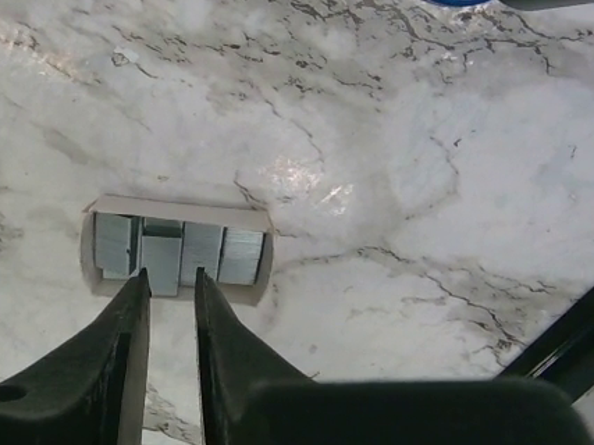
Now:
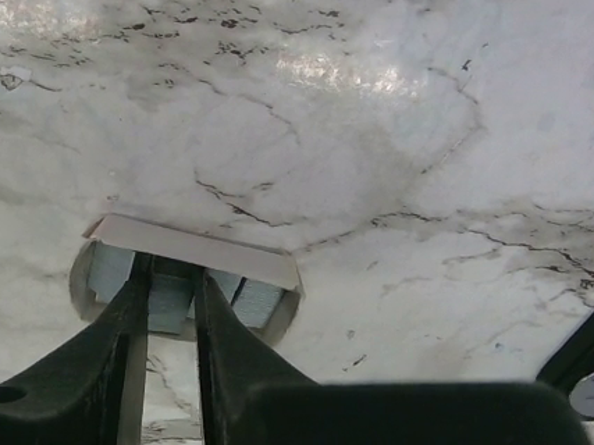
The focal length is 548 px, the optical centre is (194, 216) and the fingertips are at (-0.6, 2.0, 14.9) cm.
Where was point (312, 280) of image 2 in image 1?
[296, 291]
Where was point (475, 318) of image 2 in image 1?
[413, 356]
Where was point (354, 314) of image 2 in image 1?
[321, 331]
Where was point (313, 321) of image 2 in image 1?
[286, 330]
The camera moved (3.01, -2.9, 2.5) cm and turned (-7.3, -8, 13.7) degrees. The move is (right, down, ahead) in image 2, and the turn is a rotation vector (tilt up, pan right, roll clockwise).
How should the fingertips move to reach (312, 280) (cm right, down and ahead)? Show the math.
In image 1: (296, 291)
Lens distortion: small
With the camera's turn undone = (296, 291) rotated by (7.3, 8, -13.7) degrees = (383, 186)
Disparity in y = 186 - 280 = -94 px
Pixels from centre = 186 - 216 = -30 px
Depth = (focal length × move down - pixels from centre × move ahead) / disparity = (548 × (-2.9) - (-30) × 2.5) / (-94) = (-1589.2 - (-75)) / (-94) = -1514.2 / (-94) = 16.1 cm
Right of the camera = (x - centre x) × depth / focal length = (312 - 194) × 16.1 / 548 = 3.5 cm
Down from the camera = (y - centre y) × depth / focal length = (280 - 216) × 16.1 / 548 = 1.9 cm
Offset = (right, down, depth) - fingertips = (3.5, 1.9, 16.1) - (-0.6, 2.0, 14.9) = (4.1, -0.1, 1.2) cm
Would closing now pinch that exact spot? maybe
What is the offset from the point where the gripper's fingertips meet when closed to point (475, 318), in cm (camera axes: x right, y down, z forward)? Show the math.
In image 1: (413, 356)
Lens distortion: small
With the camera's turn undone = (413, 356) rotated by (7.3, 8, -13.7) degrees = (523, 224)
Disparity in y = 224 - 318 = -94 px
Pixels from centre = 224 - 216 = 8 px
Depth = (focal length × move down - pixels from centre × move ahead) / disparity = (548 × (-2.9) - 8 × 2.5) / (-94) = (-1589.2 - 20) / (-94) = -1609.2 / (-94) = 17.1 cm
Right of the camera = (x - centre x) × depth / focal length = (475 - 194) × 17.1 / 548 = 8.8 cm
Down from the camera = (y - centre y) × depth / focal length = (318 - 216) × 17.1 / 548 = 3.2 cm
Offset = (right, down, depth) - fingertips = (8.8, 3.2, 17.1) - (-0.6, 2.0, 14.9) = (9.4, 1.2, 2.2) cm
Would closing now pinch that exact spot? no
